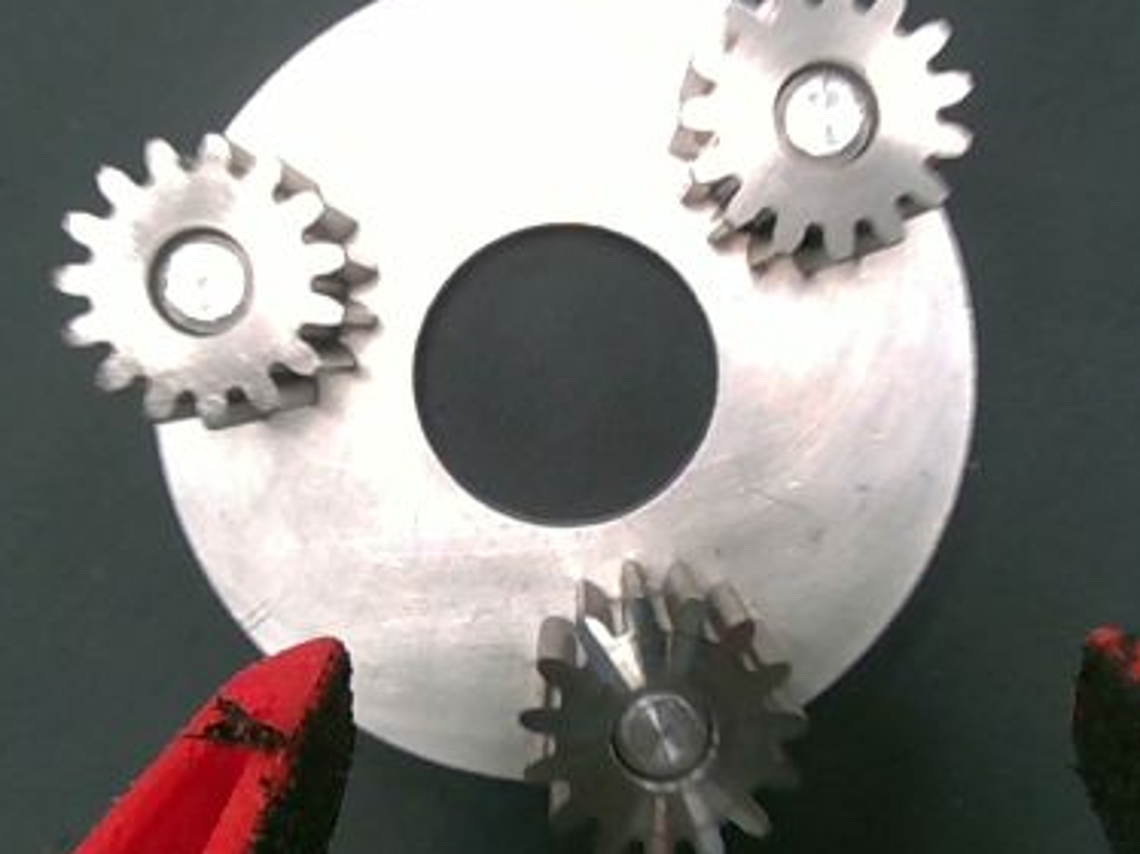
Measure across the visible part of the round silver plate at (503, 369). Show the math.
Real span: about 12.6 cm
Endpoints: (162, 460), (954, 249)
Span in pixels = sqrt((954 - 162)^2 + (460 - 249)^2) = 820 px
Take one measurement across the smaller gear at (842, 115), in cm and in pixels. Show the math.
Real span: about 3.7 cm
Endpoints: (681, 115), (940, 115)
Span in pixels = 940 - 681 = 259 px
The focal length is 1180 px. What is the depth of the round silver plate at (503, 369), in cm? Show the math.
Distance = focal length * real span / span in pixels = 1180 * 12.6 / 820 = 18.1 cm
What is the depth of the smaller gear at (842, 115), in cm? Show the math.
Distance = focal length * real span / span in pixels = 1180 * 3.7 / 259 = 16.9 cm
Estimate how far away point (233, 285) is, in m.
0.17
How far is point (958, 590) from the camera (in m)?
0.19
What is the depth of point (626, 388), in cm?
18.8
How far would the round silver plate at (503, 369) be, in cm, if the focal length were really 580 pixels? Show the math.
Distance = focal length * real span / span in pixels = 580 * 12.6 / 820 = 8.9 cm
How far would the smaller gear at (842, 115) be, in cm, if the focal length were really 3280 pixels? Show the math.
Distance = focal length * real span / span in pixels = 3280 * 3.7 / 259 = 46.9 cm
